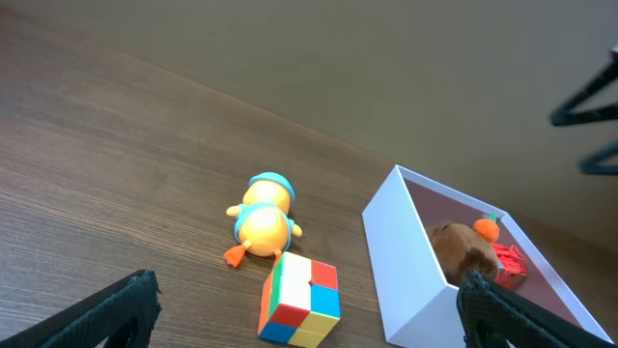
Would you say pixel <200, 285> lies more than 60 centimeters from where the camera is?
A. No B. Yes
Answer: A. No
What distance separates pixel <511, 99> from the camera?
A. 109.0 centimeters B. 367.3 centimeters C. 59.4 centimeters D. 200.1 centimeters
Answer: C. 59.4 centimeters
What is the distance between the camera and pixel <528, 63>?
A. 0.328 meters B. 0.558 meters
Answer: B. 0.558 meters
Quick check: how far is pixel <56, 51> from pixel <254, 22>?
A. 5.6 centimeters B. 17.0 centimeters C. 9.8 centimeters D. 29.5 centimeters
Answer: D. 29.5 centimeters
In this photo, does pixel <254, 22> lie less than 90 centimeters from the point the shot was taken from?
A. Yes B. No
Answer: A. Yes
